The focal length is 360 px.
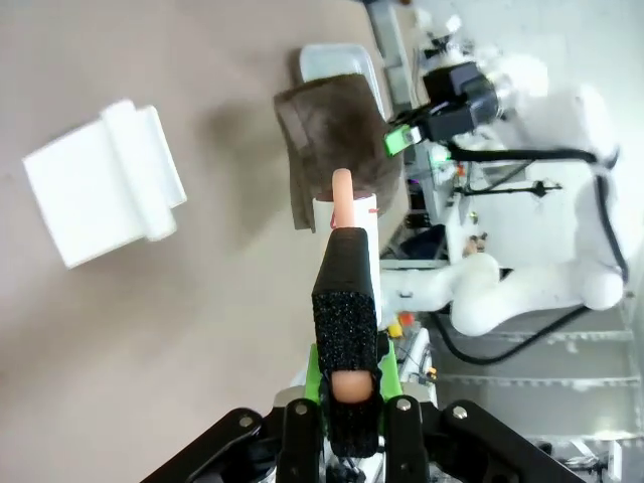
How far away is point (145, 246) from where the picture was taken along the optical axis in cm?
33.4

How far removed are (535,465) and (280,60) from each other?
0.59 metres

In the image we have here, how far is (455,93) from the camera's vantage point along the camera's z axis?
0.35m

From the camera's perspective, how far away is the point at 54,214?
23.9cm

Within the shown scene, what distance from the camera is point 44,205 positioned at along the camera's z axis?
9.20 inches

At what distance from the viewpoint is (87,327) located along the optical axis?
27.4 cm

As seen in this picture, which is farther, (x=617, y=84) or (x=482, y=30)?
(x=482, y=30)

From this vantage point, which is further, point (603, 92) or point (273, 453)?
point (603, 92)

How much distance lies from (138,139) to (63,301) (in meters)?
0.15

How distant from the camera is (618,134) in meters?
2.49

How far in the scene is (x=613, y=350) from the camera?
2730 millimetres

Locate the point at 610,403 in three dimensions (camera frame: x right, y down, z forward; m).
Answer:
(2.423, 1.226, 2.290)

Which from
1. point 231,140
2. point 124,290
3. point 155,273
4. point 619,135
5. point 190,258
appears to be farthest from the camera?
point 619,135

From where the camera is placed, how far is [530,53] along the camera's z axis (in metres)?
2.65

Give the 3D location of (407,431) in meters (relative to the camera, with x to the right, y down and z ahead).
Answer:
(0.021, 0.046, 0.090)

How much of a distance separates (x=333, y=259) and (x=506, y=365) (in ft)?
11.67

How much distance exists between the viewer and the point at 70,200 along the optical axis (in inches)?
9.43

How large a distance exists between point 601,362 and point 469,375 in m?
1.35

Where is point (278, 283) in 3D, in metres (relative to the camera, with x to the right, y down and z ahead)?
(-0.074, 0.033, 0.521)

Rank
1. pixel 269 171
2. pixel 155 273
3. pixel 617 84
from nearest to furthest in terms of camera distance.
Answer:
pixel 155 273 → pixel 269 171 → pixel 617 84

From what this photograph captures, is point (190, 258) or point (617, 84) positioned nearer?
point (190, 258)

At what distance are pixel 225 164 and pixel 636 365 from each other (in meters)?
3.83

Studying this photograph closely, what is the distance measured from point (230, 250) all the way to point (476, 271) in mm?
678
